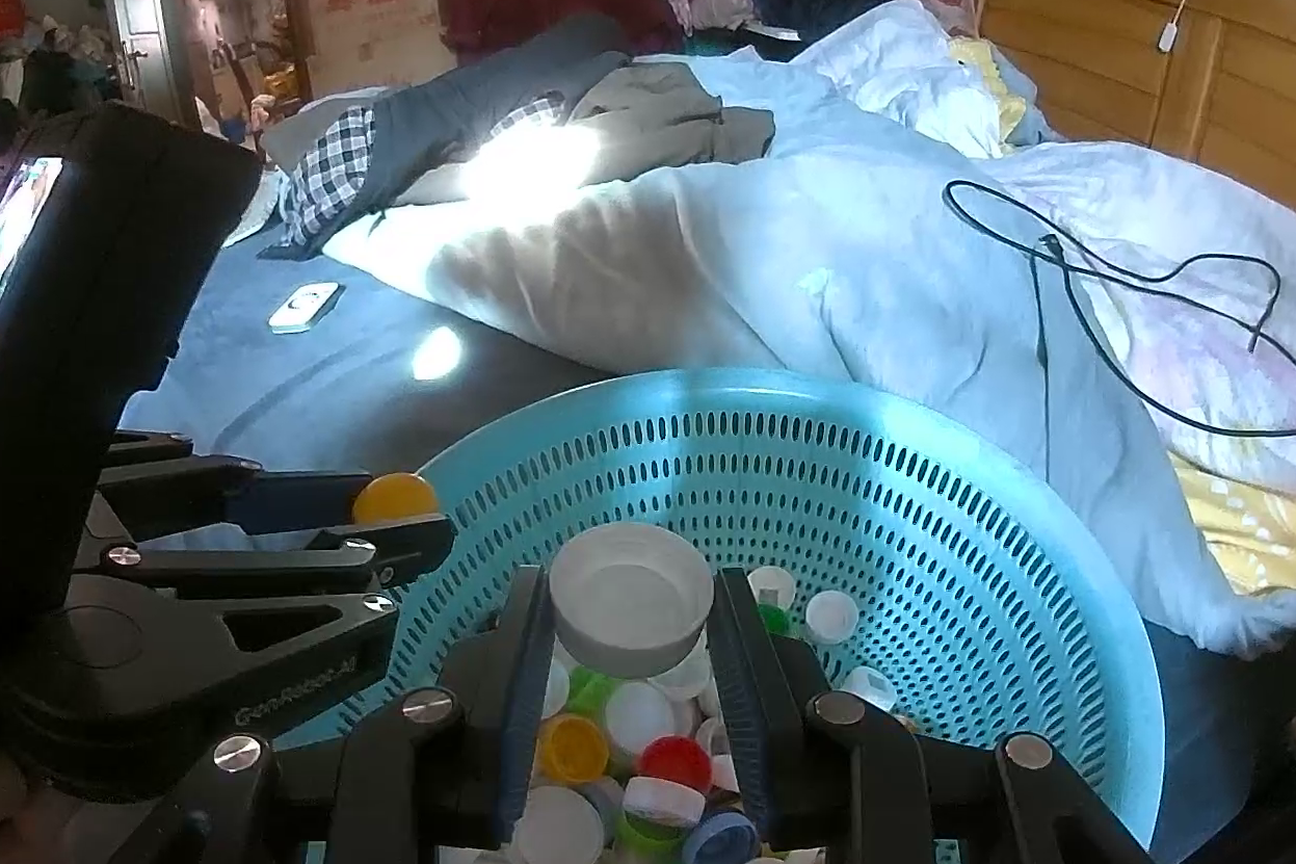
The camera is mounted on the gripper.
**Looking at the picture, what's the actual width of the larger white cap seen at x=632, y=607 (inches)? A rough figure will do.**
1 inch

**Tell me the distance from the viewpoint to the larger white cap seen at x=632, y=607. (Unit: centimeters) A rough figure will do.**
11 centimeters

